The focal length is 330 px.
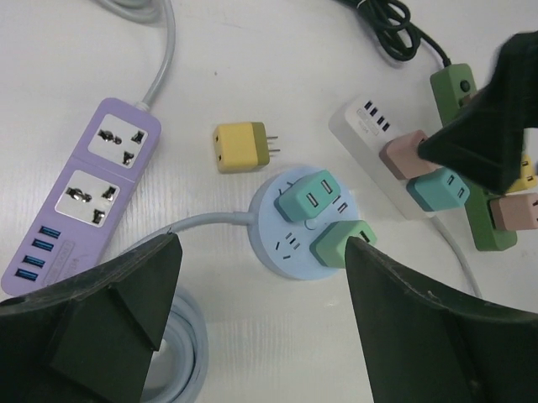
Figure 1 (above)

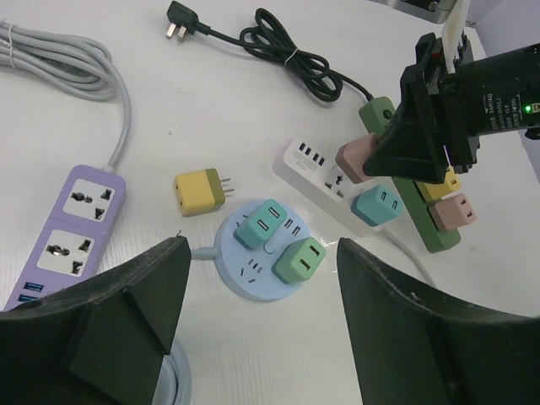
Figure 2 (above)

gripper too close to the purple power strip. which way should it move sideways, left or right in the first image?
Right
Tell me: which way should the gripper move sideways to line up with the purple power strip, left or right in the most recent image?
Left
